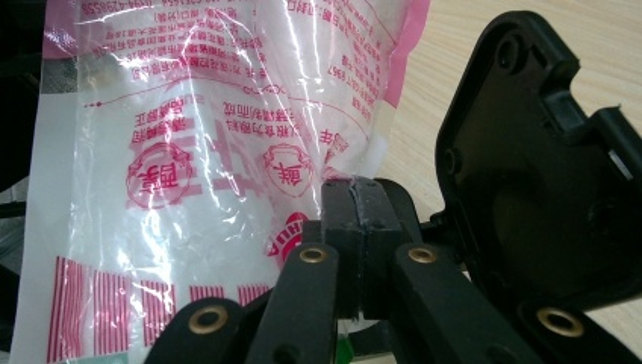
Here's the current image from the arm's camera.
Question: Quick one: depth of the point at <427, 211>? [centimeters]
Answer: 22.5 cm

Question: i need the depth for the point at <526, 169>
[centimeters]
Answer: 8.4 cm

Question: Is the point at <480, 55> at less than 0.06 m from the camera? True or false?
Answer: False

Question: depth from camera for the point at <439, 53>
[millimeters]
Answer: 293 mm

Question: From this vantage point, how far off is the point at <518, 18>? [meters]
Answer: 0.078 m

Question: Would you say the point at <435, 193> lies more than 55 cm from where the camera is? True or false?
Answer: False

